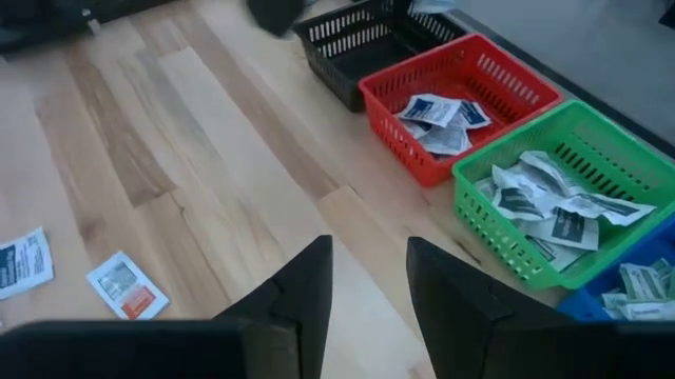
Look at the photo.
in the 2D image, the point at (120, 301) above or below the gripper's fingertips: below
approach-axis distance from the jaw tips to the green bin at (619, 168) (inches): 7
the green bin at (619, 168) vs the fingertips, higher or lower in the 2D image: higher
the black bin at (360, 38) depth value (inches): 16
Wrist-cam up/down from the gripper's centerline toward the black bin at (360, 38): up
